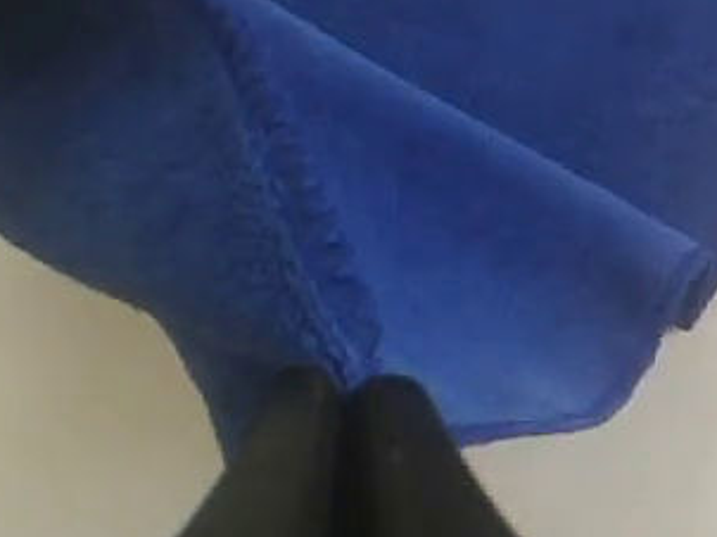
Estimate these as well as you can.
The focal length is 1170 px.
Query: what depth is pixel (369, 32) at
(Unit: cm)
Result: About 41.0cm
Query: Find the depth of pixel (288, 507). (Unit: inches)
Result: About 3.6in
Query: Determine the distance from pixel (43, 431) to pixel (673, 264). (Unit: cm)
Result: About 21.6cm
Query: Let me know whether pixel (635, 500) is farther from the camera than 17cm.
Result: Yes
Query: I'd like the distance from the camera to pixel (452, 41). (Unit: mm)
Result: About 405mm
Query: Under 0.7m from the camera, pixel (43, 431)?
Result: Yes
